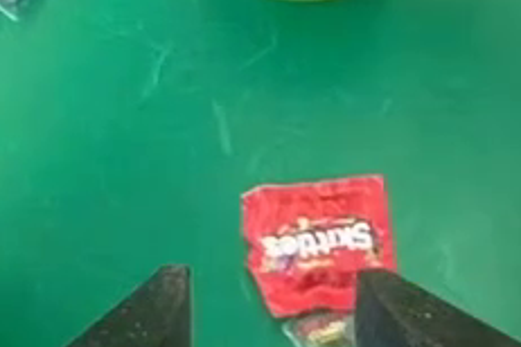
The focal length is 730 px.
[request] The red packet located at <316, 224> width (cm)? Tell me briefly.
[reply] To grasp the red packet located at <316, 224>, the gripper must open about 7.7 centimeters.
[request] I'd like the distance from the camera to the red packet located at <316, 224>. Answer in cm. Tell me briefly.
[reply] Along the camera's viewing axis, the red packet located at <316, 224> is 39.4 centimeters out.
